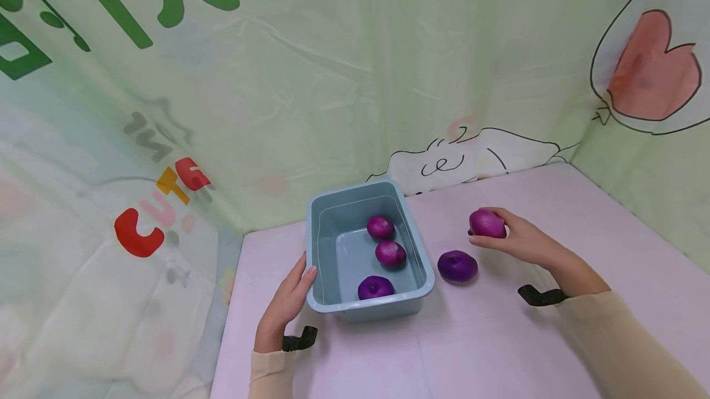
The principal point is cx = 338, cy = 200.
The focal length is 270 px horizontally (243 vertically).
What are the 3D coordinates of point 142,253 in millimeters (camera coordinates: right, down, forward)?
(-375, 112, 506)

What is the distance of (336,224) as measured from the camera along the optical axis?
29.64 inches

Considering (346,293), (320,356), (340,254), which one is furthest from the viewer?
(340,254)

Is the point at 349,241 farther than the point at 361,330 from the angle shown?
Yes

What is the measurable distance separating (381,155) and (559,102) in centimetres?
42.0

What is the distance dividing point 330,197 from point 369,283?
0.241 metres

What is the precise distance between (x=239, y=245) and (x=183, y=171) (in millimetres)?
305

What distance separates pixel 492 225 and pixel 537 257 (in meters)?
0.092

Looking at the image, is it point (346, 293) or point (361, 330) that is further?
point (346, 293)

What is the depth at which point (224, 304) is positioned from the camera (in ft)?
2.283

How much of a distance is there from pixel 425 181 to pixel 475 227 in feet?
1.033

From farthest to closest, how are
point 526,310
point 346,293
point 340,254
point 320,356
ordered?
point 340,254 → point 346,293 → point 320,356 → point 526,310

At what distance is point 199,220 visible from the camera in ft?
2.225

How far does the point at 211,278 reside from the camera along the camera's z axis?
0.672 meters

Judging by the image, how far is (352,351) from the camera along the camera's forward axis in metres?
0.553

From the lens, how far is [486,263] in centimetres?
60.7

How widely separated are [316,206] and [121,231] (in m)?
0.379

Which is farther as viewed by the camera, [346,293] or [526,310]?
[346,293]

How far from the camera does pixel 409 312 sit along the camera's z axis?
1.855ft

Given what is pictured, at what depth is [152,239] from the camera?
20.90 inches

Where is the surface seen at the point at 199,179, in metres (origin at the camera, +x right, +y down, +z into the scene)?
(-0.369, -0.061, 0.704)

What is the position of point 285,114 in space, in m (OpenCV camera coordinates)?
(-0.111, -0.198, 0.551)

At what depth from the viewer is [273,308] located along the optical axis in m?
0.478
